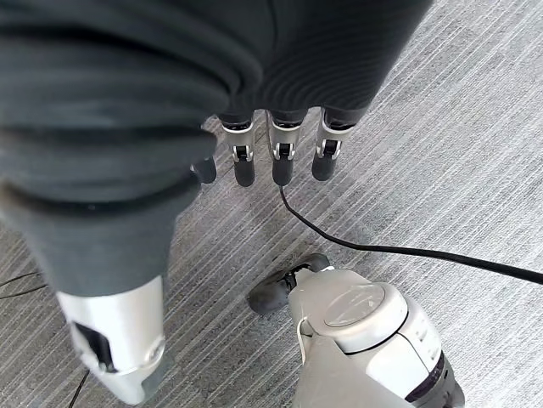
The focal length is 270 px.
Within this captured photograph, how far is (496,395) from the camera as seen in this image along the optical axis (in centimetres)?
50.1

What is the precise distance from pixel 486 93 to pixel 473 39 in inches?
4.34

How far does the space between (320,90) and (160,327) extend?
0.084 metres

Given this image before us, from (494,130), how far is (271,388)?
0.668m

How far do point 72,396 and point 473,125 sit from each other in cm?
101.3

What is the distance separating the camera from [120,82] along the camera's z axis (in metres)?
0.041

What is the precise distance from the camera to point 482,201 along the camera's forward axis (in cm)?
51.3

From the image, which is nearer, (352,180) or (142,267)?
(142,267)

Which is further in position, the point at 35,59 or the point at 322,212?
the point at 322,212

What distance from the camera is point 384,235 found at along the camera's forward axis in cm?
53.3

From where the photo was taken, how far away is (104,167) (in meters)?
0.045

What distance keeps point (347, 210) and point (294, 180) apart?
0.122m

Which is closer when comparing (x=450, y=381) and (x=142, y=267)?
(x=142, y=267)

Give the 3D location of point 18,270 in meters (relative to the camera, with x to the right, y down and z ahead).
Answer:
(-0.555, 0.123, 0.618)

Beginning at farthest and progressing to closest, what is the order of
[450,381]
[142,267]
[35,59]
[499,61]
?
[499,61] > [450,381] > [142,267] > [35,59]

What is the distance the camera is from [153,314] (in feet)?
0.227

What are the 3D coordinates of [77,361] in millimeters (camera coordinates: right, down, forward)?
(-402, 320, 596)

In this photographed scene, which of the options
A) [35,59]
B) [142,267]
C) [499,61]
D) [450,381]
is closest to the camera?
[35,59]

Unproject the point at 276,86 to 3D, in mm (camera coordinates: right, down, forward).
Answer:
(5, -35, 71)

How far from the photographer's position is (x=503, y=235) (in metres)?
0.506

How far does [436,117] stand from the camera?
52.4 cm

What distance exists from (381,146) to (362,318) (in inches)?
16.60

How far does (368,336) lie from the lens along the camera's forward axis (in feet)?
0.681
